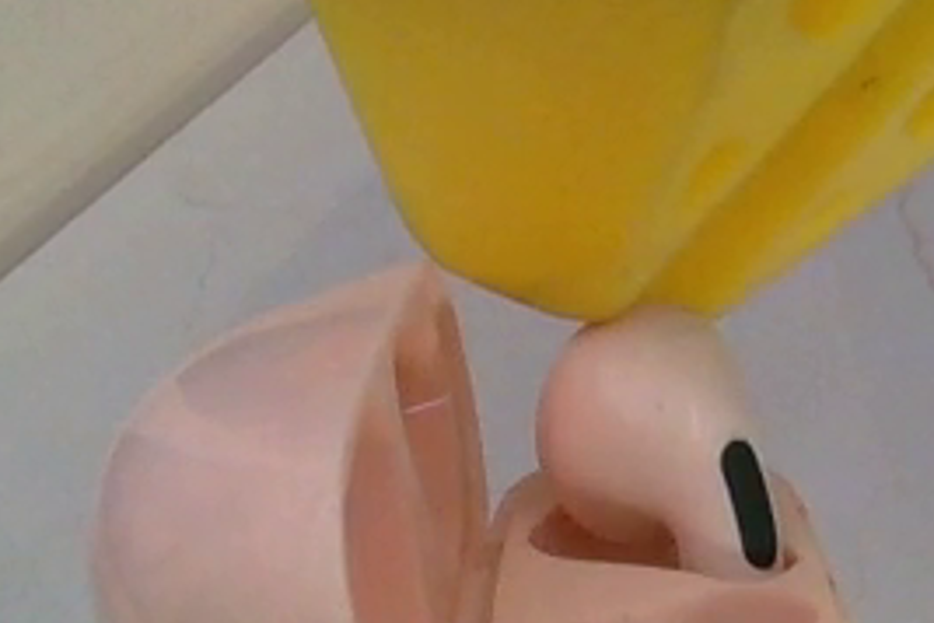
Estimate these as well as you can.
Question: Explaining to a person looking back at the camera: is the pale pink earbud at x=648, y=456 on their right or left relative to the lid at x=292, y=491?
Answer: left

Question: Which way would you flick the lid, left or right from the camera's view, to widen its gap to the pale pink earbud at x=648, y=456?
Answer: left

